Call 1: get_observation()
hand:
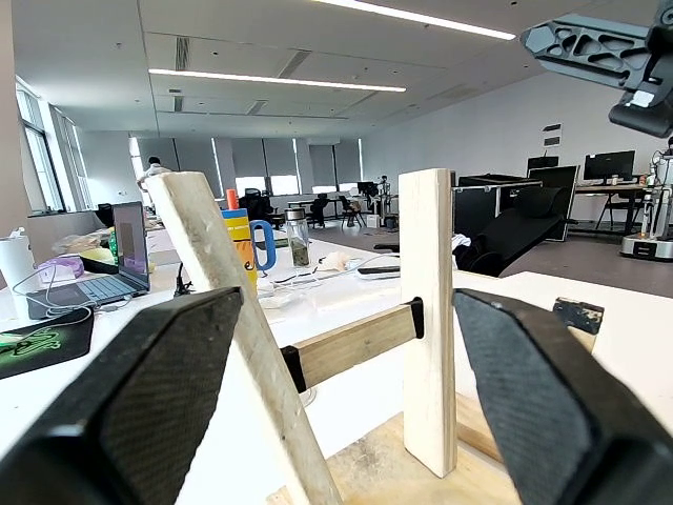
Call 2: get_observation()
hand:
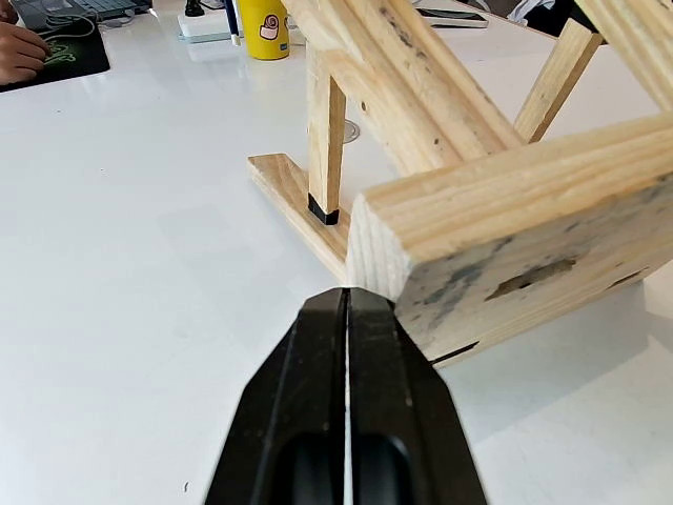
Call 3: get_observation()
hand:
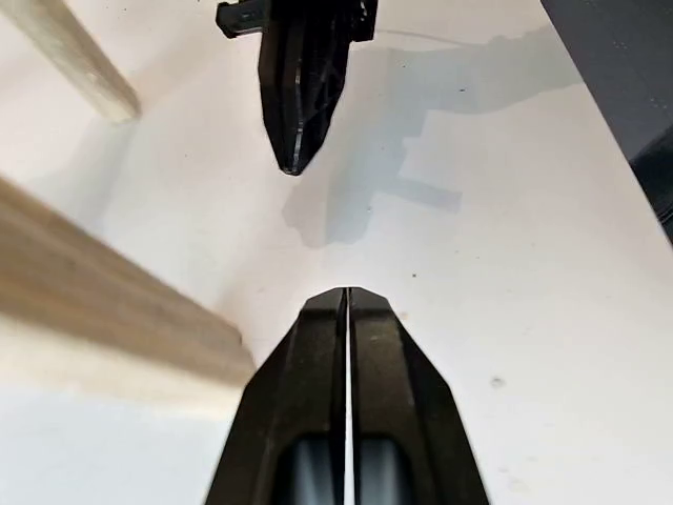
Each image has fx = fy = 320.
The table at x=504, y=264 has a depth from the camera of six inches.
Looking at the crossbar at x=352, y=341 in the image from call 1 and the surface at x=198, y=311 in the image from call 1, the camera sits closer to the surface at x=198, y=311 in the image from call 1.
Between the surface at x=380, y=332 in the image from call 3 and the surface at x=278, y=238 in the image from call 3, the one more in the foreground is the surface at x=380, y=332 in the image from call 3.
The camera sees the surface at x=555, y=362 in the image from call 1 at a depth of two inches.
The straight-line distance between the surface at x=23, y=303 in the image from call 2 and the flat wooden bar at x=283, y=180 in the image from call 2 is eight inches.
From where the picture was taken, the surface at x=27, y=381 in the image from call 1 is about eighteen inches away.
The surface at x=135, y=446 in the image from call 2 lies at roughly six inches from the camera.
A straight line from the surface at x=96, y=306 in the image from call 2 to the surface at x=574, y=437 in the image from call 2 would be twelve inches long.
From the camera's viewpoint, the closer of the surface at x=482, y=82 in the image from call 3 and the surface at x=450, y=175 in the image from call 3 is the surface at x=450, y=175 in the image from call 3.
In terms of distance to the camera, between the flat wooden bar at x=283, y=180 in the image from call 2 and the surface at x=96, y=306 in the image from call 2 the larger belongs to the flat wooden bar at x=283, y=180 in the image from call 2.
